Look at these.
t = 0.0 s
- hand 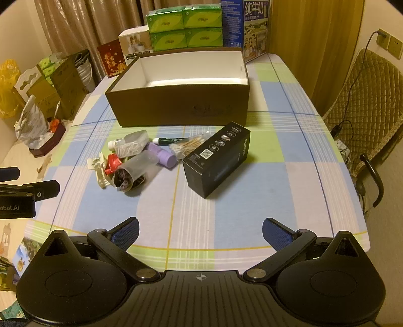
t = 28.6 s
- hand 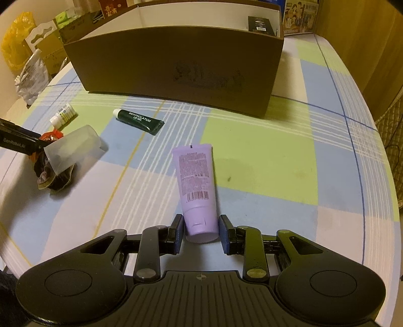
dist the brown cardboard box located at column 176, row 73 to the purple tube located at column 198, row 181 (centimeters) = 15.3
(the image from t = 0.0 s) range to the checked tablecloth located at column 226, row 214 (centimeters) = 31.7
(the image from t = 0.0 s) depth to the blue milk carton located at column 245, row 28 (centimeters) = 50.9
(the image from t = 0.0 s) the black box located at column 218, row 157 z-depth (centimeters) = 29.0
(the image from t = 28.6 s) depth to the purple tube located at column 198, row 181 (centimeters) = 15.2
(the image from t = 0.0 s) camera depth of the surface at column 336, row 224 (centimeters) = 27.5
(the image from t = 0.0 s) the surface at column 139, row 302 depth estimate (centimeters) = 4.2
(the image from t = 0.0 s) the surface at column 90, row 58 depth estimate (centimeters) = 126.6
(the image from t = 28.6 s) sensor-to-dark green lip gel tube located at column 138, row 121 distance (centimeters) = 23.5
